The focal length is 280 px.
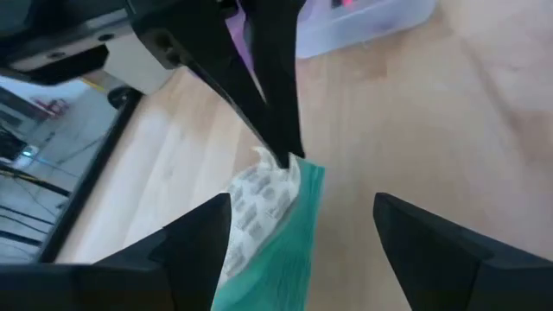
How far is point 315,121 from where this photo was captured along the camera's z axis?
8.79 inches

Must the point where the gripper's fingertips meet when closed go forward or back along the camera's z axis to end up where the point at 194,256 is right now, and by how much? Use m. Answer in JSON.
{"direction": "back", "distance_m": 0.037}

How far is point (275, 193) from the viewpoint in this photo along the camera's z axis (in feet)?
0.427

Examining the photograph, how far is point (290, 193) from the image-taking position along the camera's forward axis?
12.5cm

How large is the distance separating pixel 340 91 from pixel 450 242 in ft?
0.577

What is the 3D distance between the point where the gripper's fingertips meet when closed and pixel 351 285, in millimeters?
61

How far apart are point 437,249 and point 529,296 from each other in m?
0.023

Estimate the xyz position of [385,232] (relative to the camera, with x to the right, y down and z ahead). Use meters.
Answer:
(0.038, 0.026, 0.098)

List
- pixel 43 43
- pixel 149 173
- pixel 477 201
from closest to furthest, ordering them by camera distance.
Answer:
pixel 43 43 < pixel 477 201 < pixel 149 173

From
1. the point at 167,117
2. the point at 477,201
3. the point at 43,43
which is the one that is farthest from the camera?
the point at 167,117

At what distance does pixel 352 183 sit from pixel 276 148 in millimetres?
67

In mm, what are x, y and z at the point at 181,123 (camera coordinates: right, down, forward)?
(-133, -47, 380)

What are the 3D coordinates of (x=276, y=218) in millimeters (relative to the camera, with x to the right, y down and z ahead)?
(-1, 27, 125)

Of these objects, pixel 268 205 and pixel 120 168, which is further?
pixel 120 168

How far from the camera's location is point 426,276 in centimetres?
7.6

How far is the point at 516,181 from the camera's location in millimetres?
123

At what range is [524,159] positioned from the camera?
0.126m

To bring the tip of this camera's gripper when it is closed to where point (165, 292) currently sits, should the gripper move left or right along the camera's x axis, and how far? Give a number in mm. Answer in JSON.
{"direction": "left", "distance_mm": 34}

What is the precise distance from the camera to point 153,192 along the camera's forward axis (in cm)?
32.0

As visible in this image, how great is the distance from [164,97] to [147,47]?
1.340 ft

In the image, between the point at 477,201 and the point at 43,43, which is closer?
the point at 43,43

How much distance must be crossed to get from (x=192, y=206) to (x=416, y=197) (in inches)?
7.58

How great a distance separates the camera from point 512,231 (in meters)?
0.115

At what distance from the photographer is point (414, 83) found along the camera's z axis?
186 mm

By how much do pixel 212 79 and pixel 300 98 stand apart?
146 mm

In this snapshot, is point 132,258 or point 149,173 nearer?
point 132,258

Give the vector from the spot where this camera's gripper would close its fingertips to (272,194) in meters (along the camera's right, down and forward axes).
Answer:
(-0.013, -0.002, 0.021)
